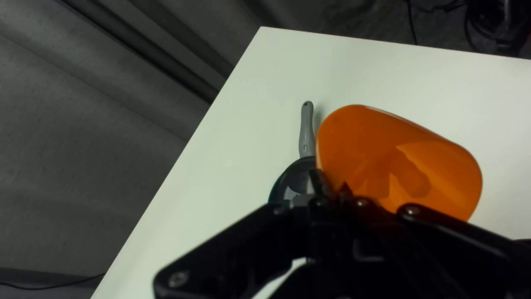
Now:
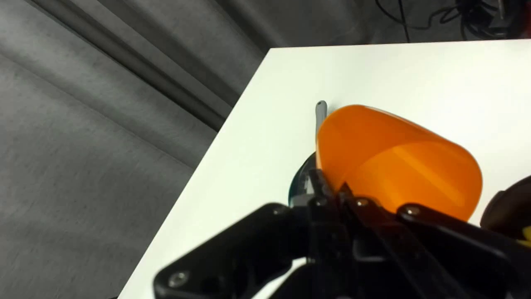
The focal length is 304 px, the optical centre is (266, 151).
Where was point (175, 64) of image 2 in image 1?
[162, 30]
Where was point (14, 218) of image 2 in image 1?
[1, 187]
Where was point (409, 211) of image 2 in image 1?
on the gripper
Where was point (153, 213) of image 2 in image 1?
[143, 182]
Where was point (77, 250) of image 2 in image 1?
[67, 217]
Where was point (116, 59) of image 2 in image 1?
[98, 24]
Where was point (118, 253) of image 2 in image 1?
[109, 219]
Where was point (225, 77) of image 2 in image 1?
[217, 45]
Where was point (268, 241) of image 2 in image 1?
on the gripper
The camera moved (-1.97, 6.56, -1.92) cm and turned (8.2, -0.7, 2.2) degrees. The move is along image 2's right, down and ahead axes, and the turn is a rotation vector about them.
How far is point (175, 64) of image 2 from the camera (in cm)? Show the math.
In image 1: (162, 30)
Lens distortion: small
Without the rotation = (162, 30) rotated by (-8.2, 0.7, -2.2) degrees = (167, 82)
Disparity in y = 82 − 64 = 18 px
Pixels from centre = 82 − 151 = -69 px
Depth = (focal length × move down − pixels from centre × move ahead) ÷ disparity = (304 × 6.56 − (-69) × (-1.92)) ÷ 18 = (1994.24 − 132.48) ÷ 18 = 1861.76 ÷ 18 = 103.4 cm
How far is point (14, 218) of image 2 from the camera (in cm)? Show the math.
In image 1: (1, 187)
Lens distortion: small
Without the rotation = (1, 187) rotated by (-8.2, 0.7, -2.2) degrees = (2, 242)
Disparity in y = 242 − 218 = 24 px
Pixels from centre = 242 − 151 = 91 px
Depth = (focal length × move down − pixels from centre × move ahead) ÷ disparity = (304 × 6.56 − 91 × (-1.92)) ÷ 24 = (1994.24 − (-174.72)) ÷ 24 = 2168.96 ÷ 24 = 90.4 cm
